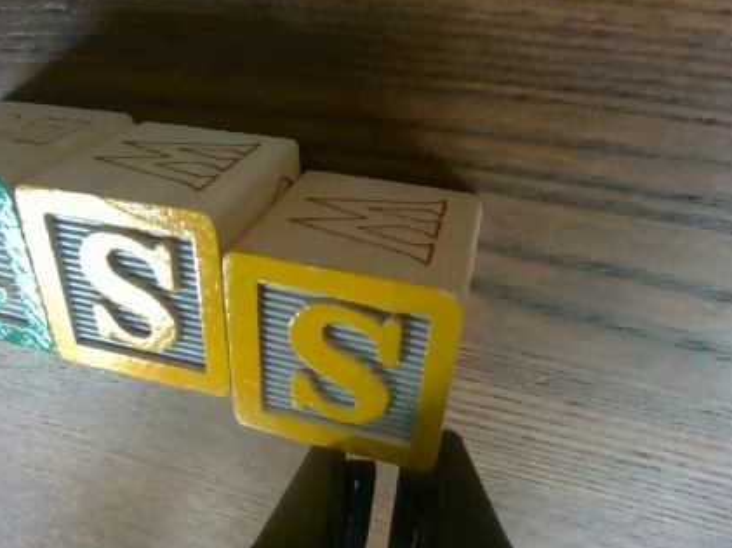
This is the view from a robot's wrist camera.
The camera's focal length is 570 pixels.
will need to grip the yellow-faced cube at column 348, row 265, how wide is it
Use centimetres. Close to 3.0 centimetres.
What depth does the camera see the yellow-faced cube at column 348, row 265 at, in centimetres? It's about 6.9 centimetres away.
